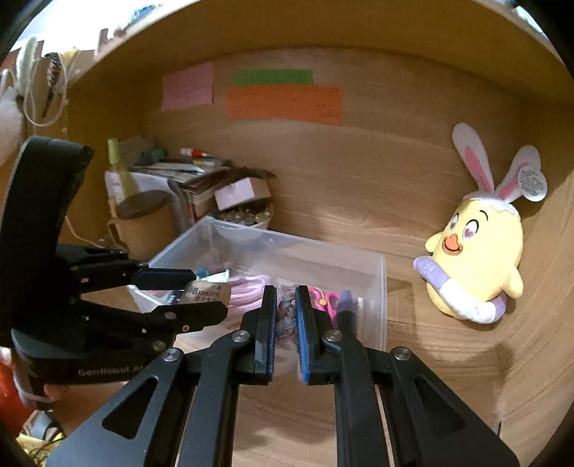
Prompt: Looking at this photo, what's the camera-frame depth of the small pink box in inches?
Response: Close to 13.4 in.

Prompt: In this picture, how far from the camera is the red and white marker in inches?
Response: Looks like 15.9 in.

